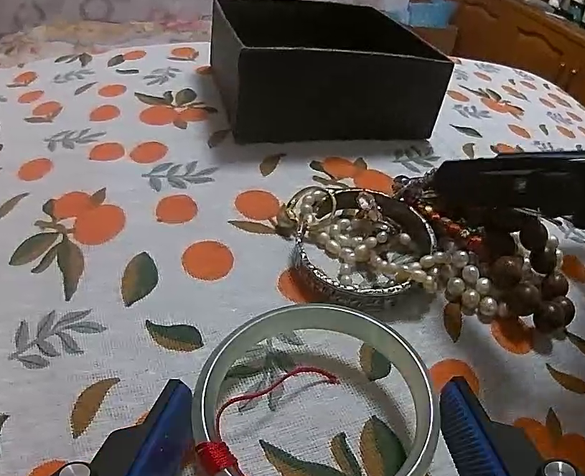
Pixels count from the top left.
From where the camera sits, does the spot at pixel column 136, row 318 lie nearer than the spot at pixel column 429, row 399? Reply YES or NO. NO.
Guess how far the spot at pixel column 186, row 322 is from the lens. In inches, please. Digits only. 6.1
Who is nearer to the camera, the spot at pixel column 306, row 372 or the spot at pixel column 344, row 468? spot at pixel column 344, row 468
Say how far the spot at pixel column 306, row 372 is from the spot at pixel column 344, row 468. In inches, please. Digits only. 1.4
Distance of the spot at pixel column 120, row 177 from the lens? In inches, please. Digits only. 8.4
Judging from the image, how far is the spot at pixel column 186, row 322 from the spot at pixel column 521, row 199? In inches, please. Digits only. 5.0
Calculate the distance from the spot at pixel column 136, row 318 to the spot at pixel column 120, row 177. In inches, please. Digits only. 3.5
Give me the range from the camera to the spot at pixel column 521, row 199. In inches, please. Digits only. 5.6
